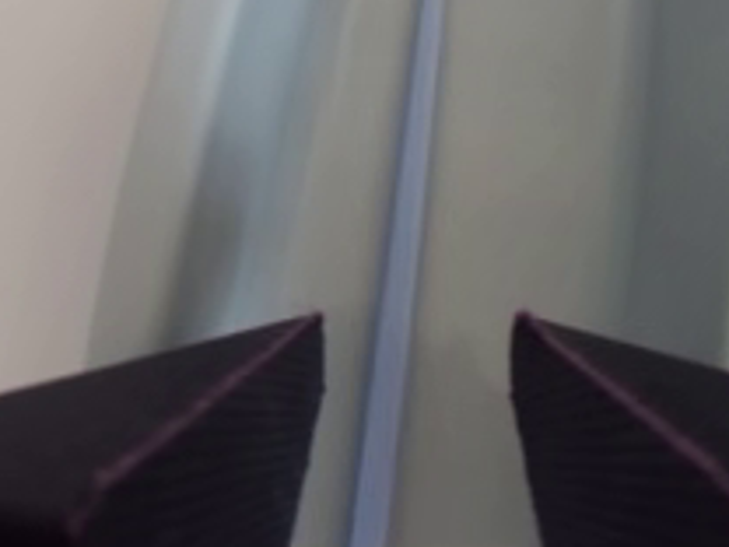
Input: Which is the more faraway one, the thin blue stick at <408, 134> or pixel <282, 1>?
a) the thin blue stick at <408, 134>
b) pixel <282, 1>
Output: a
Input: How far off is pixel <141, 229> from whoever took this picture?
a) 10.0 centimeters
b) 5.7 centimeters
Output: a
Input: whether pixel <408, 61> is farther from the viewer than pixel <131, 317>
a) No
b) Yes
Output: b
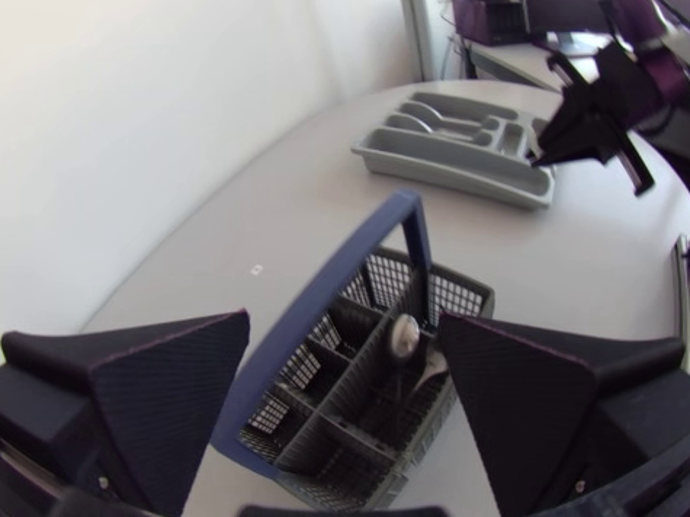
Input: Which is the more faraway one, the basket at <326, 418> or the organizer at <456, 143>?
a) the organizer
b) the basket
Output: a
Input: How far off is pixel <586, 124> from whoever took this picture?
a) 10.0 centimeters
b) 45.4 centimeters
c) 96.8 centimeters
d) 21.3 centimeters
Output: d
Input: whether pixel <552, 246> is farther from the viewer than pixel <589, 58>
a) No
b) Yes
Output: a
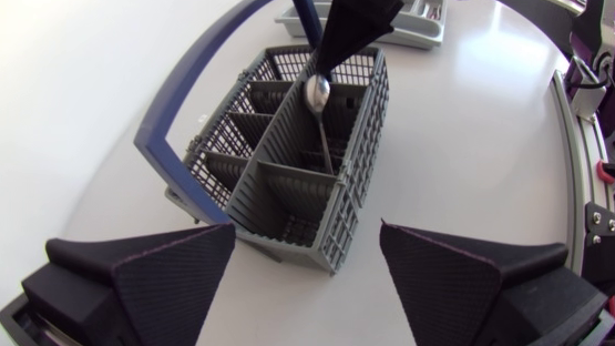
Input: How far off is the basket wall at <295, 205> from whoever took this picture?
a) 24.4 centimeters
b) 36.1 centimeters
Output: a
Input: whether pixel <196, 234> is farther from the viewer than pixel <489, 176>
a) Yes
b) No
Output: b
